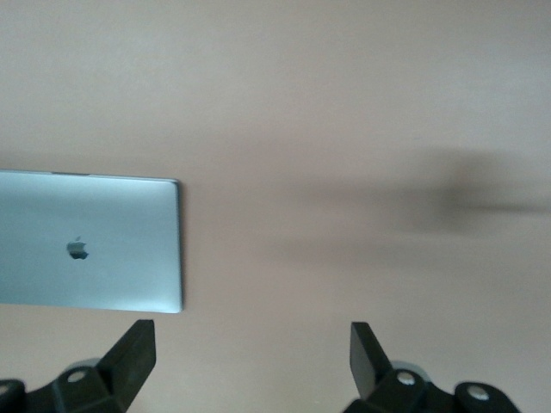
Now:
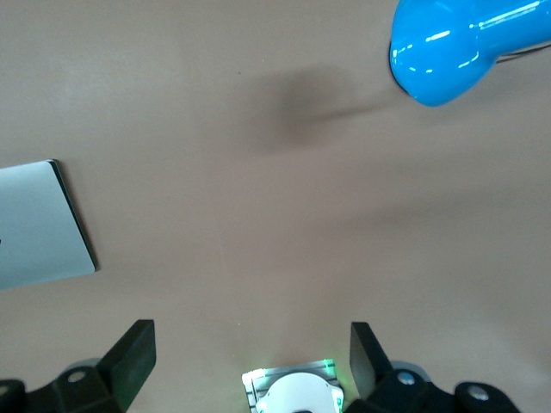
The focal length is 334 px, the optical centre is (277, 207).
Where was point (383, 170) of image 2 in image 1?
[533, 277]
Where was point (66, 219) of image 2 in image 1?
[168, 248]
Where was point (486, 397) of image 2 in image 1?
on the gripper
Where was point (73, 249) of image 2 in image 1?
[164, 281]
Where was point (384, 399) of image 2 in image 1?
on the gripper
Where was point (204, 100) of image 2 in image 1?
[369, 156]
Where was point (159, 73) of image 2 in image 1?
[331, 115]
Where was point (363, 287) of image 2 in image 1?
hidden
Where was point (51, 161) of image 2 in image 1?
[175, 181]
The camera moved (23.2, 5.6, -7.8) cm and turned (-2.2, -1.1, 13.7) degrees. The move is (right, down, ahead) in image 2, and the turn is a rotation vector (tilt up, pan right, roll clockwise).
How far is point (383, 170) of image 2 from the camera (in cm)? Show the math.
In image 1: (533, 277)
Lens distortion: small
Without the rotation = (533, 277) rotated by (2.2, 1.1, -13.7) degrees = (550, 201)
Shift in x = 550 − 383 = 167 px
Pixels from centre = 550 − 277 = 273 px
Depth = (focal length × move right − pixels from centre × move ahead) ÷ shift = (334 × 23.2 − 273 × (-7.8)) ÷ 167 = (7748.8 − (-2129.4)) ÷ 167 = 9878.2 ÷ 167 = 59.2 cm
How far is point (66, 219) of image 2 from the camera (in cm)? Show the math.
In image 1: (168, 248)
Lens distortion: small
Without the rotation = (168, 248) rotated by (2.2, 1.1, -13.7) degrees = (187, 259)
Shift in x = 187 − 66 = 121 px
Pixels from centre = 187 − 277 = -90 px
Depth = (focal length × move right − pixels from centre × move ahead) ÷ shift = (334 × 23.2 − (-90) × (-7.8)) ÷ 121 = (7748.8 − 702) ÷ 121 = 7046.8 ÷ 121 = 58.2 cm
